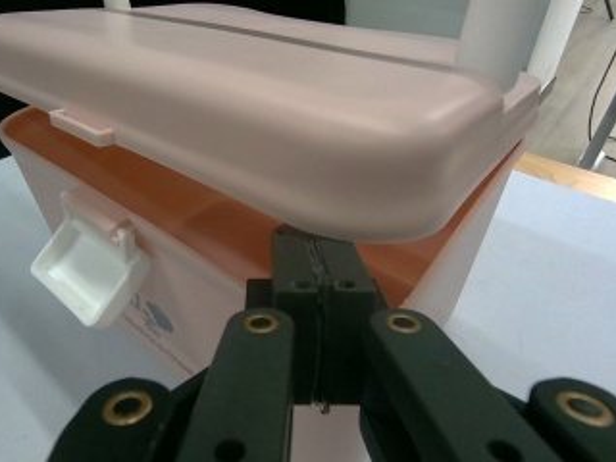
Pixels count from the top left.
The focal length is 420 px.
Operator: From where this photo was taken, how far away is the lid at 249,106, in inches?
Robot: 3.2 in.
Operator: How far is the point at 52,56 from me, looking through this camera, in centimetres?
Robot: 12.7 cm.
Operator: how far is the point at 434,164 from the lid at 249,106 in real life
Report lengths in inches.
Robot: 1.4 in.
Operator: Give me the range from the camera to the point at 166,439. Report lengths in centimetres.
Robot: 5.2 cm.
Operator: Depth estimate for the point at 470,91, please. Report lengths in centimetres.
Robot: 8.9 cm.
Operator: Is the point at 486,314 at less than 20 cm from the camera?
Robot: No.
